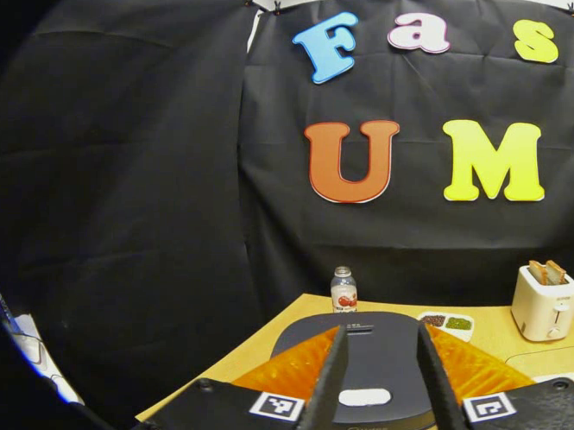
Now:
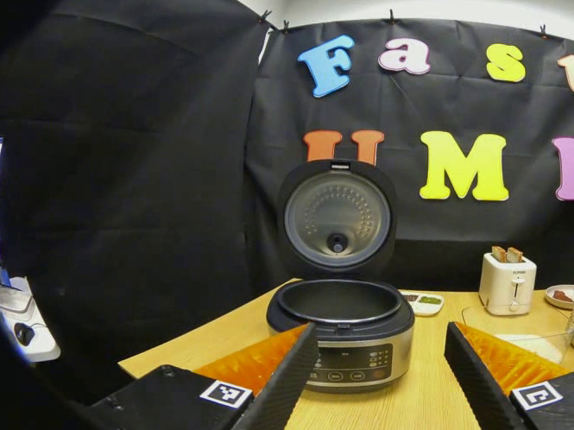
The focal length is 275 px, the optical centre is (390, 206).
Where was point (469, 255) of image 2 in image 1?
[501, 265]
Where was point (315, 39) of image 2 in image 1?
[312, 18]
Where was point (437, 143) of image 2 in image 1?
[462, 134]
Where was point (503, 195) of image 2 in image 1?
[539, 194]
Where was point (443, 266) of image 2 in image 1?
[472, 277]
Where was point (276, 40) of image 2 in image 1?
[267, 22]
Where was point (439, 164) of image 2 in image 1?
[466, 159]
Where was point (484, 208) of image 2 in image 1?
[518, 210]
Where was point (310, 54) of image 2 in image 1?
[306, 35]
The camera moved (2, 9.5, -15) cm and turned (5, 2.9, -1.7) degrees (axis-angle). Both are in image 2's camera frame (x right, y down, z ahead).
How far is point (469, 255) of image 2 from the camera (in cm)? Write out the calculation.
Same point in image 1: (501, 265)
Lens distortion: too large to triangulate
Depth ≈ 100.3 cm
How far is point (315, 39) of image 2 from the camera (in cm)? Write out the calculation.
Same point in image 1: (312, 18)
Lens distortion: too large to triangulate
Depth ≈ 107.7 cm
